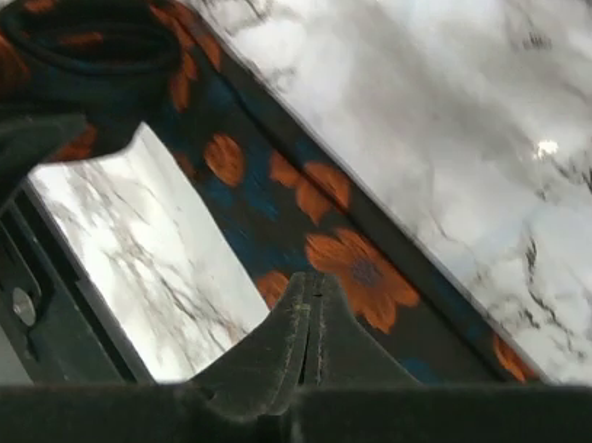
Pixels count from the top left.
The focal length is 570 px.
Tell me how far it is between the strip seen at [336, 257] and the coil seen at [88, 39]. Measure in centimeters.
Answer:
roughly 12.2 centimetres
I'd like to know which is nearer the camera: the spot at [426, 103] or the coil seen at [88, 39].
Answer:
the spot at [426, 103]
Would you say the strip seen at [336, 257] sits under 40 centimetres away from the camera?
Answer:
yes
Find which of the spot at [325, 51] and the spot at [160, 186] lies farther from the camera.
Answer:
the spot at [160, 186]
